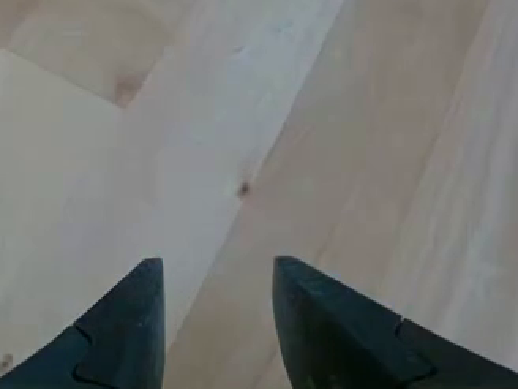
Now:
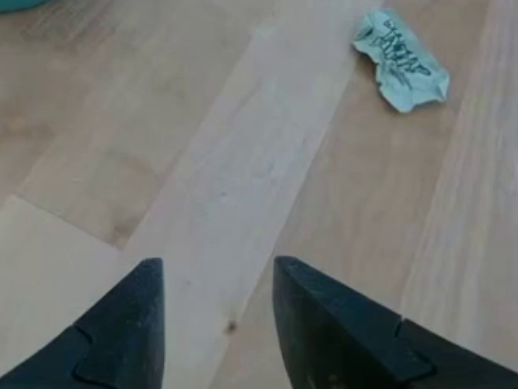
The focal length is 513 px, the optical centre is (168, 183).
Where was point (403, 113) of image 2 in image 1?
out of view
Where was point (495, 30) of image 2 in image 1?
out of view
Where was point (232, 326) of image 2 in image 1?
[245, 188]
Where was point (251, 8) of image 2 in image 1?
out of view
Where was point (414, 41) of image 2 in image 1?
out of view
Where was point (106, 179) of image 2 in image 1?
[107, 33]
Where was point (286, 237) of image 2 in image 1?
[304, 99]
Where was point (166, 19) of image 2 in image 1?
out of view
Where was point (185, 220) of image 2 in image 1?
[195, 78]
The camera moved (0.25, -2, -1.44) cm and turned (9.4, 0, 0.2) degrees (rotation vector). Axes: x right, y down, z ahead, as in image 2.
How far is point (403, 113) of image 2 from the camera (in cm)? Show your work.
Match in image 1: out of view, so can't triangulate
Estimated depth: about 21.8 cm
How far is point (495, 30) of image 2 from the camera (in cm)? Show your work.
Match in image 1: out of view, so can't triangulate
Estimated depth: about 24.5 cm
